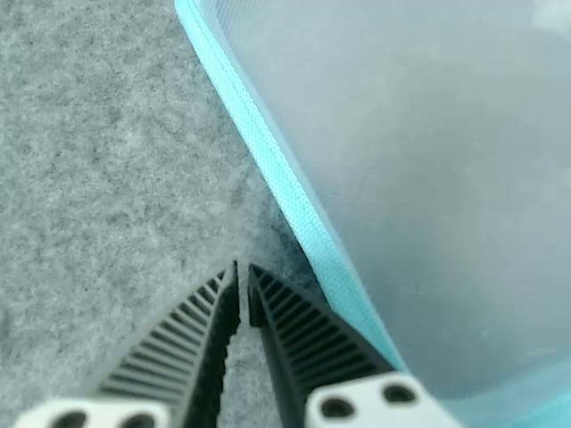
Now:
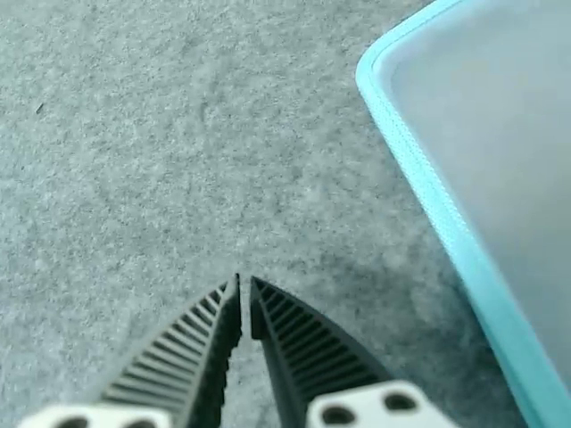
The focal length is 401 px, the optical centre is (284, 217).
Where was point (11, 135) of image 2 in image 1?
out of view
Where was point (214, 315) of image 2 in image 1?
on the gripper
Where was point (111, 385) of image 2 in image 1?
on the gripper
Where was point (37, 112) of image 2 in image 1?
out of view
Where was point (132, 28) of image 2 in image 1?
out of view
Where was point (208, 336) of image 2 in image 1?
on the gripper
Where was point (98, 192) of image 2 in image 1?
out of view
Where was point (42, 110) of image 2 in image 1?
out of view
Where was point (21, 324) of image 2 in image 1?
out of view
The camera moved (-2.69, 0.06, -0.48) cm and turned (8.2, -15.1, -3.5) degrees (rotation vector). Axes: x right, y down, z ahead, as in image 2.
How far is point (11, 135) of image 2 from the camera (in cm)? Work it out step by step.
In image 1: out of view, so can't triangulate
Estimated depth ≈ 28.1 cm
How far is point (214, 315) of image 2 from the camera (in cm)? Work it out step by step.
In image 1: it moves with the camera, so can't triangulate
Estimated depth ≈ 10.7 cm
